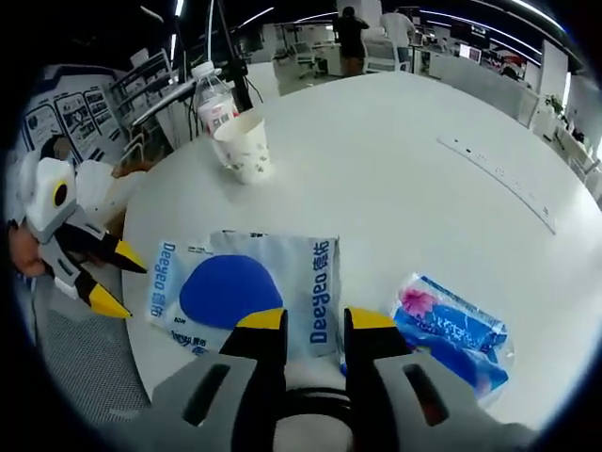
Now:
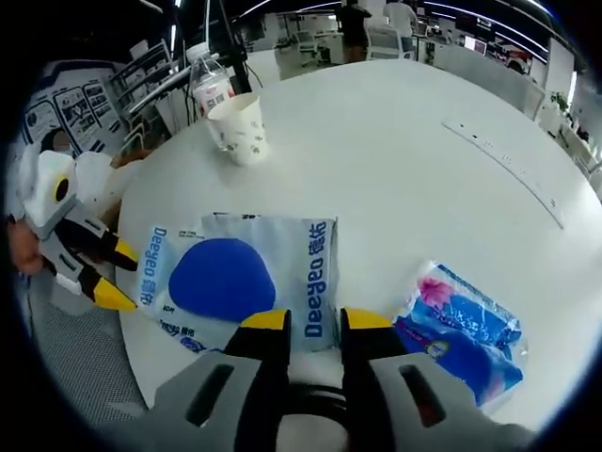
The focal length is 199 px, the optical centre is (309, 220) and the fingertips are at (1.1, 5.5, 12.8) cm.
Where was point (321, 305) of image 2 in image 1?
[326, 314]
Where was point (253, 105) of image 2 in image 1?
[258, 128]
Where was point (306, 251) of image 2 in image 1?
[310, 267]
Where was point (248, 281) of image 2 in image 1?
[256, 294]
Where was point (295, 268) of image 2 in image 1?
[301, 283]
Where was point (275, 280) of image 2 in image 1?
[282, 293]
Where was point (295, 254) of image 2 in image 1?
[301, 271]
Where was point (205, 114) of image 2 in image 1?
[211, 133]
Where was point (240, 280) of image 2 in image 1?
[249, 294]
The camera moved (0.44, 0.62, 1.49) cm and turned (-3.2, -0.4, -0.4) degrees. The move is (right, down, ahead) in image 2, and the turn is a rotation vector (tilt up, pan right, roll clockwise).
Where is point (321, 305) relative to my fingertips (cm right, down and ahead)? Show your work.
Same point in image 1: (326, 314)
Lens distortion: small
Corrected for the turn = (326, 314) rotated by (3.2, 0.4, 0.4) degrees = (326, 301)
Shift in x = 326 − 321 = 5 px, too small to triangulate
Depth ≈ 11.6 cm
Right of the camera ≈ 0.8 cm
Down from the camera ≈ 5.3 cm
Offset = (right, down, depth) − fingertips = (0.8, 5.3, 11.6) − (1.1, 5.5, 12.8) = (-0.3, -0.2, -1.2) cm
Between the fingers? yes
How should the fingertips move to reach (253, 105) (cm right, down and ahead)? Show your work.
Same point in image 1: (258, 128)
Lens distortion: too large to triangulate
Depth ≈ 18.4 cm
Right of the camera ≈ -6.1 cm
Down from the camera ≈ -12.4 cm
Offset = (right, down, depth) − fingertips = (-6.1, -12.4, 18.4) − (1.1, 5.5, 12.8) = (-7.2, -17.9, 5.6) cm
Between the fingers? no
